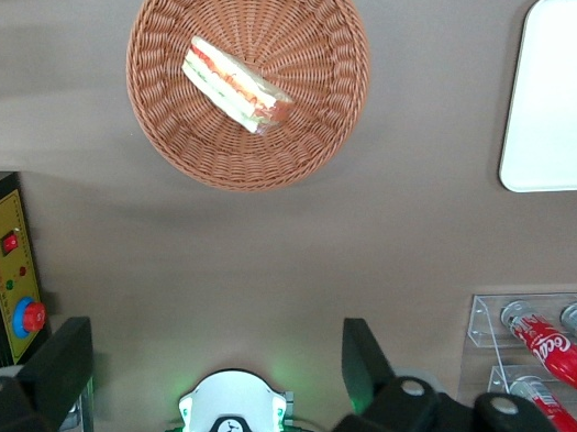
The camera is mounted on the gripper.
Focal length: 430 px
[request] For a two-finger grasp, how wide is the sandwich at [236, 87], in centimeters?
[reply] 5.4 centimeters
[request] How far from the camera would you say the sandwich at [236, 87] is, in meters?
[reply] 0.473 meters
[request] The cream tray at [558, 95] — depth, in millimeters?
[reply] 574 millimeters
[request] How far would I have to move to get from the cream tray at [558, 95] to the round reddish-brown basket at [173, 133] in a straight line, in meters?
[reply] 0.523 meters
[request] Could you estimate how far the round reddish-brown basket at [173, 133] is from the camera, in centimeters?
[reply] 56.2 centimeters
